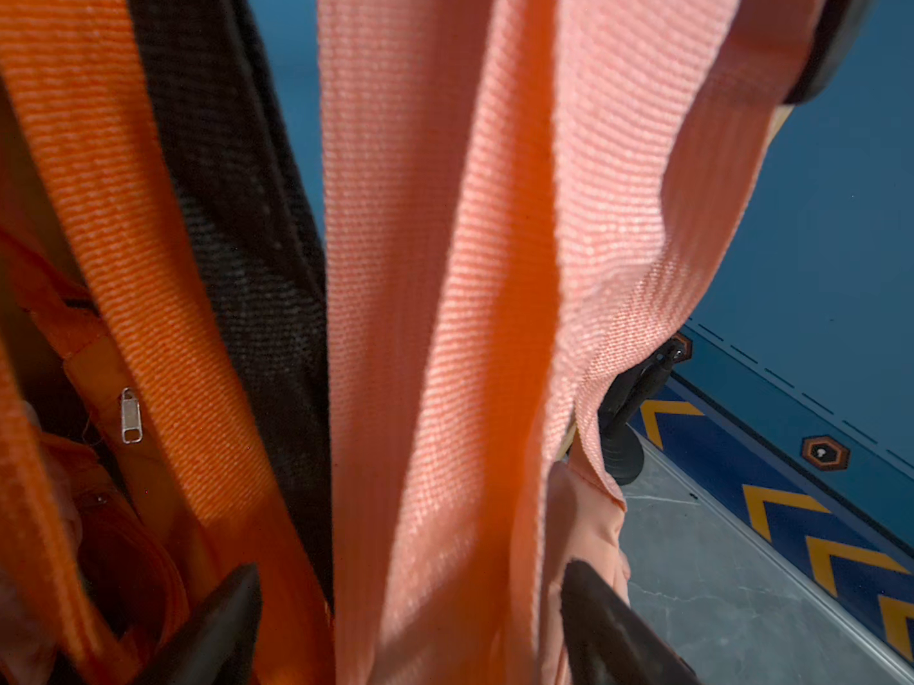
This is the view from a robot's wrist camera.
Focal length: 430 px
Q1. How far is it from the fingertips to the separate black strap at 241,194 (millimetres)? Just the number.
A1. 82

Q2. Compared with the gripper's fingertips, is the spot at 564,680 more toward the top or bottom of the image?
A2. bottom

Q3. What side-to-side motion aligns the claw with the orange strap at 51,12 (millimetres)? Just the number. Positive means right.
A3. -47

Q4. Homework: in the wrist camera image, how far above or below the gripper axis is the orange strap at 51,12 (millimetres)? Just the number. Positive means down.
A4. -99

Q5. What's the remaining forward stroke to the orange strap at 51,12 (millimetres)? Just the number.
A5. 6

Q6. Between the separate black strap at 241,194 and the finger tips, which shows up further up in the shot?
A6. the separate black strap at 241,194

